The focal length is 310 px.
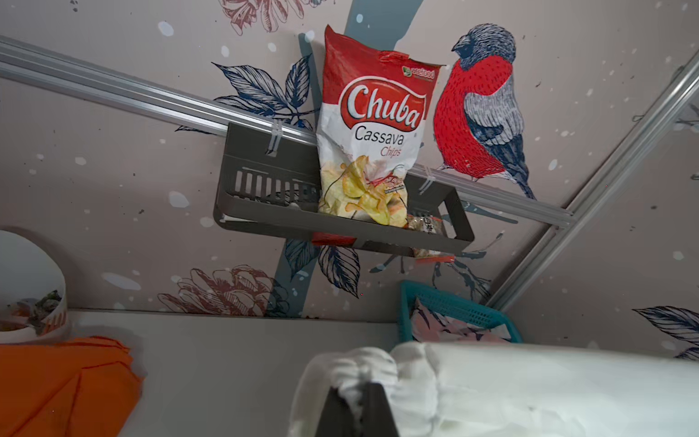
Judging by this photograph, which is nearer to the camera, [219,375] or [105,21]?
[105,21]

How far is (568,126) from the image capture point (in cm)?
59.5

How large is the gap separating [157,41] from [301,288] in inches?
19.22

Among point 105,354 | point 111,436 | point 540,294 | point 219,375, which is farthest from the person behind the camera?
point 540,294

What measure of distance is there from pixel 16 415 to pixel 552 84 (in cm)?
91.0

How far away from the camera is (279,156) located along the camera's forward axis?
19.47 inches

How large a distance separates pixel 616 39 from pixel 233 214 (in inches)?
26.58

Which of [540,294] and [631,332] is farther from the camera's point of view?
[540,294]

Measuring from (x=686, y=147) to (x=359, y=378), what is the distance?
81.3 centimetres

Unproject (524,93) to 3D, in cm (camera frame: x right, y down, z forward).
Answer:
(31.3, -20.8, 53.7)

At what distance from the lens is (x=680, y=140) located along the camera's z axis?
0.57 meters

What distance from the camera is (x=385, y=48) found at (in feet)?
1.43

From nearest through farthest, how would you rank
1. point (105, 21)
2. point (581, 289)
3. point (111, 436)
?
point (105, 21), point (111, 436), point (581, 289)

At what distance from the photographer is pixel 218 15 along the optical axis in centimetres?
39.8

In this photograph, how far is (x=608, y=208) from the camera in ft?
2.19

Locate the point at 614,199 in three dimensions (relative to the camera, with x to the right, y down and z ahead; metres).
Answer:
(0.595, -0.040, 0.659)

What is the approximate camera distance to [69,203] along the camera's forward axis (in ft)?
1.62

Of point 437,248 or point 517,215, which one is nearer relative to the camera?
point 437,248

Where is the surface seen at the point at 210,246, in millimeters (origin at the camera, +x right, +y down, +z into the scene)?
(-259, 50, 585)

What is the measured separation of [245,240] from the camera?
59.6cm

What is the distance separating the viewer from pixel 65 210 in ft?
1.63

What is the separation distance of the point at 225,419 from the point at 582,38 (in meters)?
0.85

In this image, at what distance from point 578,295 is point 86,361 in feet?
3.20
